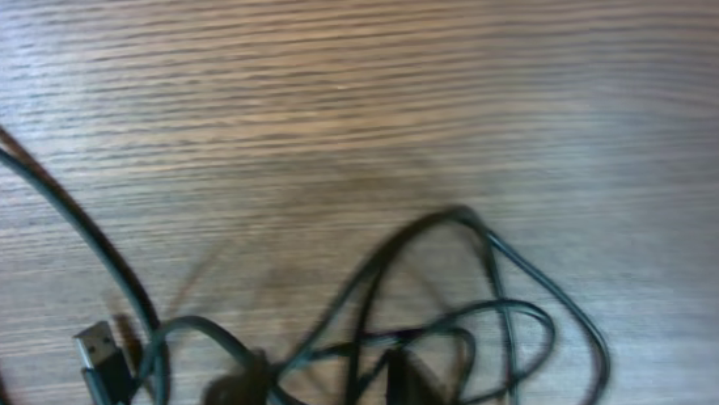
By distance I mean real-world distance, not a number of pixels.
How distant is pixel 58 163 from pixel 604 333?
0.22m

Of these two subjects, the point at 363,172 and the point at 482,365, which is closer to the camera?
the point at 363,172

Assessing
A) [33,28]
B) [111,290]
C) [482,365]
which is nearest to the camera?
[33,28]

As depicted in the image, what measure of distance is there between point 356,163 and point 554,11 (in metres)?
0.08

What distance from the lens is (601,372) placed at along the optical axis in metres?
0.18

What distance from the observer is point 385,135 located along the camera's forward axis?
0.15 meters

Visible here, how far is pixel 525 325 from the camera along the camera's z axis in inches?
6.90

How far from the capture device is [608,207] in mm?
167

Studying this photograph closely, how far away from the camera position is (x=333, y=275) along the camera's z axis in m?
0.16

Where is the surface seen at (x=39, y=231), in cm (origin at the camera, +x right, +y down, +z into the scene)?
(-11.4, 1.0, 14.4)

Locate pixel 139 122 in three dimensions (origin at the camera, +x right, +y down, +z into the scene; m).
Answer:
(-0.074, -0.027, 0.140)

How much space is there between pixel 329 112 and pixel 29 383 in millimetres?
158

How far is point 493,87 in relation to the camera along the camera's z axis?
0.494 ft

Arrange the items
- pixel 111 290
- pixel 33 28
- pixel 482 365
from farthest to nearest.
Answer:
pixel 482 365, pixel 111 290, pixel 33 28

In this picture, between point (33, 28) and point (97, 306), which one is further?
point (97, 306)

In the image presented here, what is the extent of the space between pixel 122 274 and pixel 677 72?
0.698ft

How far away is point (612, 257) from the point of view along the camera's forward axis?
0.565 feet

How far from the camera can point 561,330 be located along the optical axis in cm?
17.8

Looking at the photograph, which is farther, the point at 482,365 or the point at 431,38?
the point at 482,365

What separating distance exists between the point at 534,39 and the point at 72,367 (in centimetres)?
21.0

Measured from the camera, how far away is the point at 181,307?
0.513ft

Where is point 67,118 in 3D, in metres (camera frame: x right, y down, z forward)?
(-0.098, -0.028, 0.137)

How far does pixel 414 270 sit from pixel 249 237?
0.06 meters
